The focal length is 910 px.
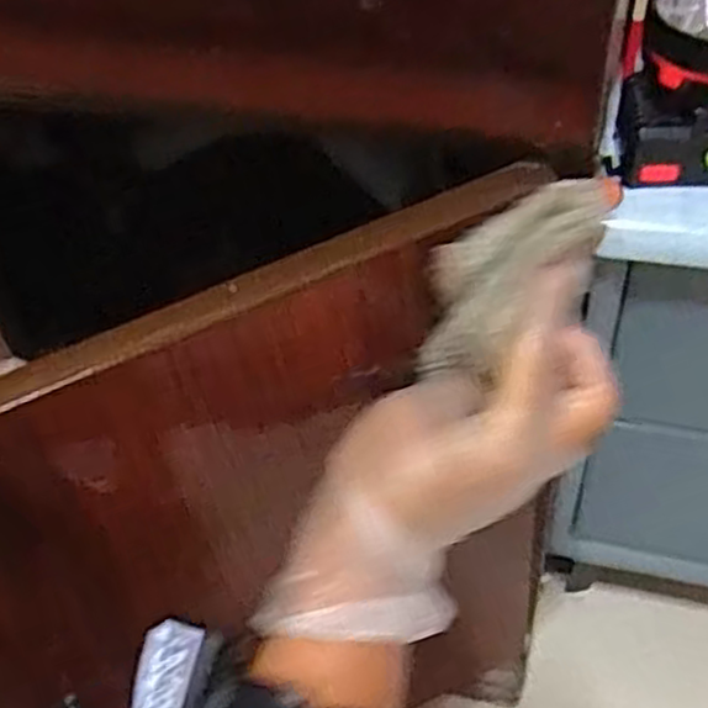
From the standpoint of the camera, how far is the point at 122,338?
0.302 meters

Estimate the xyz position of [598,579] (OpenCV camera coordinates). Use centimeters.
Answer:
(22.6, 20.8, 82.7)

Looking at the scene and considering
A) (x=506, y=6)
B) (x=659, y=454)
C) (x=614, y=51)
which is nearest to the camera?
(x=506, y=6)

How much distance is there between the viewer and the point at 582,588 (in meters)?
0.823

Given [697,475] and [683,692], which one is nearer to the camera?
[697,475]

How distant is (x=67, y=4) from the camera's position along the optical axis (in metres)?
0.325

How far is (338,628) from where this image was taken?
0.298 meters

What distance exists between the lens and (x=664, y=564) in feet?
2.262

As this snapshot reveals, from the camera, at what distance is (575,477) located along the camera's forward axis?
0.646 meters

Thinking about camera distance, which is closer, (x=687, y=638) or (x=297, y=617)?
(x=297, y=617)

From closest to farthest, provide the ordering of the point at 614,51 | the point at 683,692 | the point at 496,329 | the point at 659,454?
1. the point at 496,329
2. the point at 614,51
3. the point at 659,454
4. the point at 683,692

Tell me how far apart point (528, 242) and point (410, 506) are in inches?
3.98

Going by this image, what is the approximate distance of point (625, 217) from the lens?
0.455 metres

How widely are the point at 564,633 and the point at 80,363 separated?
640 mm

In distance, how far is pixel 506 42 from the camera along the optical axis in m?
0.299

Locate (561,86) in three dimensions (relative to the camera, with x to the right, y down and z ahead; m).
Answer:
(0.068, -0.088, 0.305)

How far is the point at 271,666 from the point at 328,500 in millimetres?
60

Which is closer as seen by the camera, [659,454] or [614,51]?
[614,51]

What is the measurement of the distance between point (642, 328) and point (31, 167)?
1.455 ft

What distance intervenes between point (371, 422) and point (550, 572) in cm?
56.0

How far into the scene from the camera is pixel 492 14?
292 mm

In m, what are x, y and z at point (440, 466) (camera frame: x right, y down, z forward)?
(0.031, 0.040, 0.317)

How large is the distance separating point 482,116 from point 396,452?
12.0 cm
